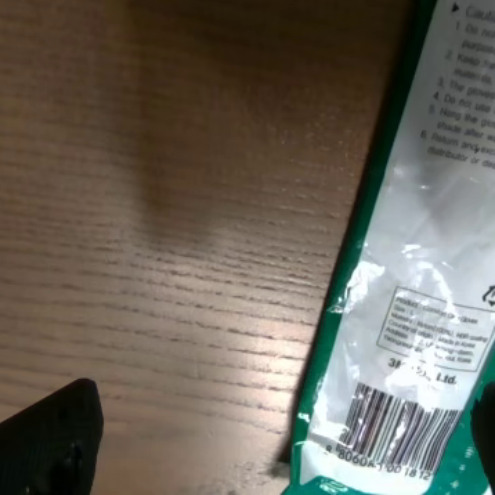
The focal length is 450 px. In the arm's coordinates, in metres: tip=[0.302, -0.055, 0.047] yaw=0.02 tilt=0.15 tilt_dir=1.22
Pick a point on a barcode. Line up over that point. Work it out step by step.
Barcode: pixel (397, 433)
Where the gripper would land: (273, 293)
Error right in the image ≈ 0.044 m
Error up in the image ≈ -0.049 m
Image right, in the arm's axes = (cos(yaw), sin(yaw)) = (cos(0.02), sin(0.02)) = (1.000, 0.020)
Image up, in the arm's axes = (-sin(yaw), cos(yaw)) = (-0.020, 1.000)
Move = error right * image right + error up * image up = 0.044 * (1.000, 0.020) + (-0.049) * (-0.020, 1.000) = (0.045, -0.048) m
Goal = tip + move = (0.302, -0.055) + (0.045, -0.048) = (0.347, -0.103) m
Length of the move = sqrt(0.045^2 + (-0.048)^2) = 0.066 m
Lined up before moving (within 0.02 m)? 0.066 >= 0.02, so no
